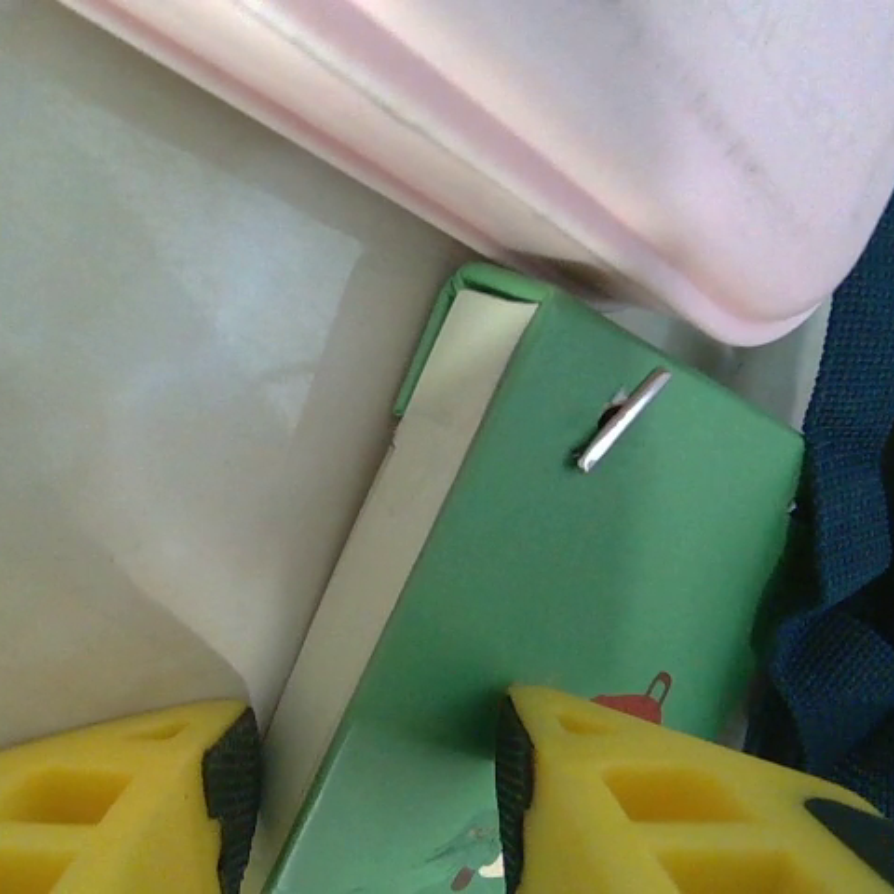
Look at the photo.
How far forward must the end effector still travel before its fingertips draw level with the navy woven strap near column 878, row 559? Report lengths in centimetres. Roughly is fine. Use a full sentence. The along-axis distance from the fingertips to the navy woven strap near column 878, row 559 works out to 2 cm.
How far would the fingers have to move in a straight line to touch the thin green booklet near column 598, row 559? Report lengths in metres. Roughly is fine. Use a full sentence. From the end effector fingertips to the thin green booklet near column 598, row 559 it is 0.04 m.
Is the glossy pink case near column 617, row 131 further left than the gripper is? No
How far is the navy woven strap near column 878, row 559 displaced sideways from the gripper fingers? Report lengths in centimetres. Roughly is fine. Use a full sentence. The horizontal offset in the image from the tool tip to the navy woven strap near column 878, row 559 is 8 cm right.
